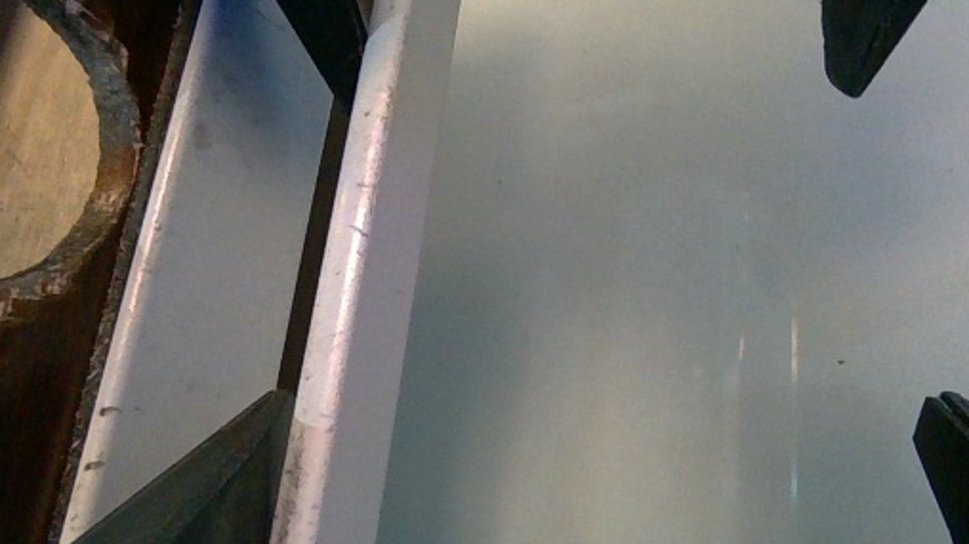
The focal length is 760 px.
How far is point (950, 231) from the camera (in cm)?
22.1
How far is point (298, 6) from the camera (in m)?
0.102
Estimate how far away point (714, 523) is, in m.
0.227
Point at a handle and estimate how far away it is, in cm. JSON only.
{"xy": [372, 252], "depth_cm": 9.6}
